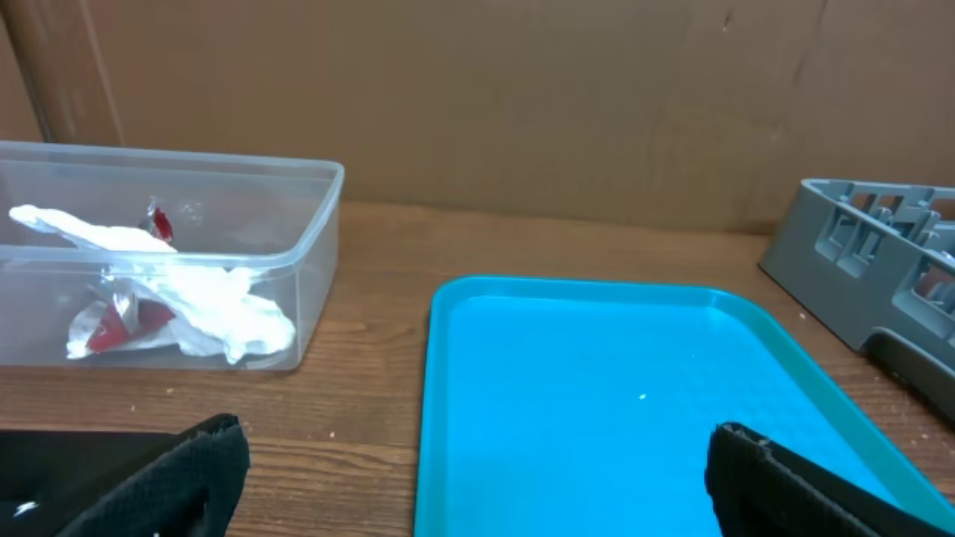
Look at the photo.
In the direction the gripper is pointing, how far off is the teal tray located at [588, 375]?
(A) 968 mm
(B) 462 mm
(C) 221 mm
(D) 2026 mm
C

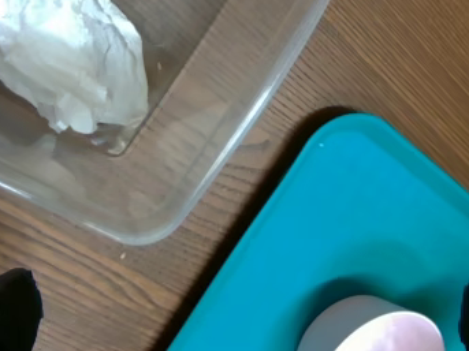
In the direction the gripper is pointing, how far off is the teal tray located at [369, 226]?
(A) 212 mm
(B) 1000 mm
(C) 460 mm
A

